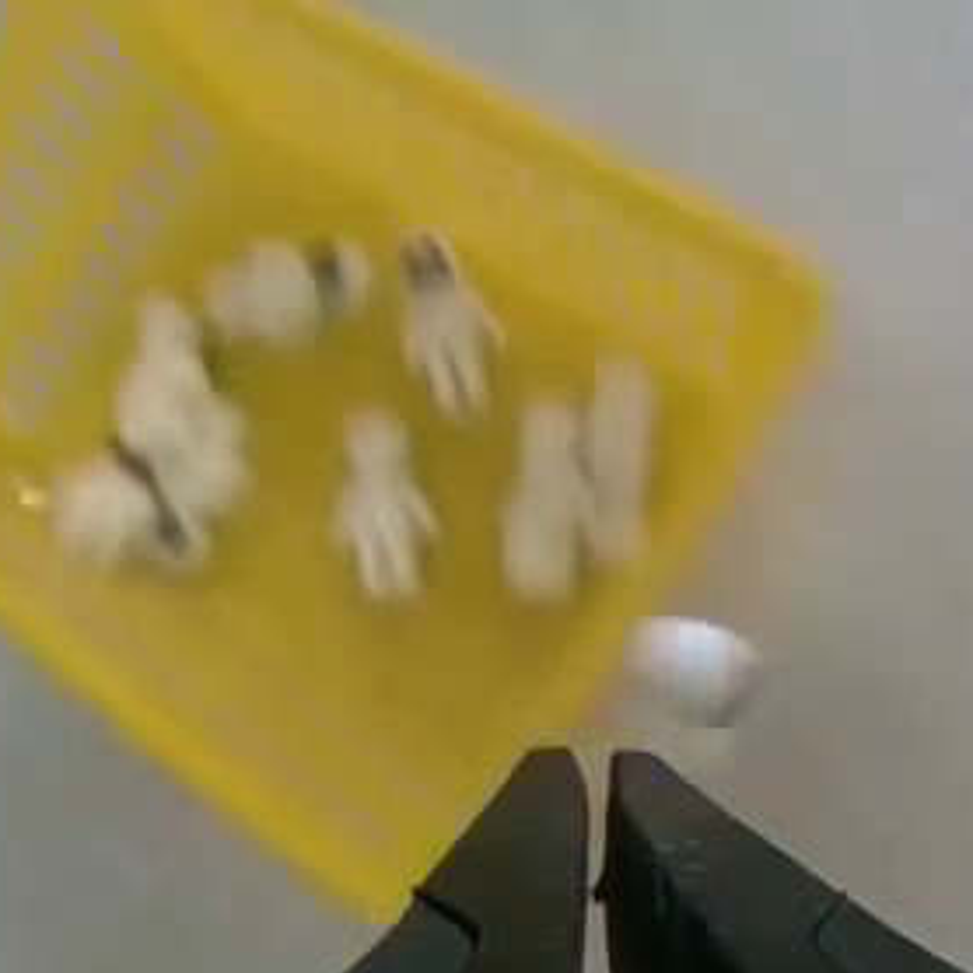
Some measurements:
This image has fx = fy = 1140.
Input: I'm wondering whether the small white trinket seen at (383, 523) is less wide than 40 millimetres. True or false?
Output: true
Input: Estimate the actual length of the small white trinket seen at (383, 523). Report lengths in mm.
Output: 36 millimetres
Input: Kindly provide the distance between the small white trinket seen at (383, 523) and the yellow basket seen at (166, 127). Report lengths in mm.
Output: 91 millimetres
